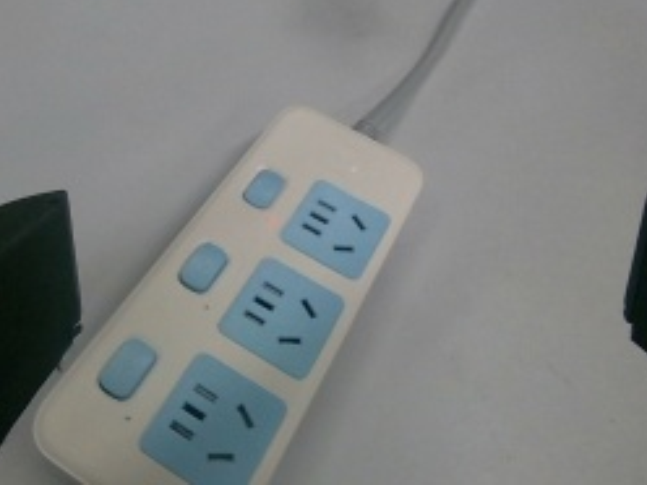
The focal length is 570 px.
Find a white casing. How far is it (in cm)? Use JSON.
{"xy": [90, 426], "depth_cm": 16.9}
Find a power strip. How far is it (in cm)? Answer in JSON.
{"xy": [176, 408], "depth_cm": 17.6}
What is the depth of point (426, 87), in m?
0.319
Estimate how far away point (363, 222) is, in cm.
22.6
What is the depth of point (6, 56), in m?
0.291
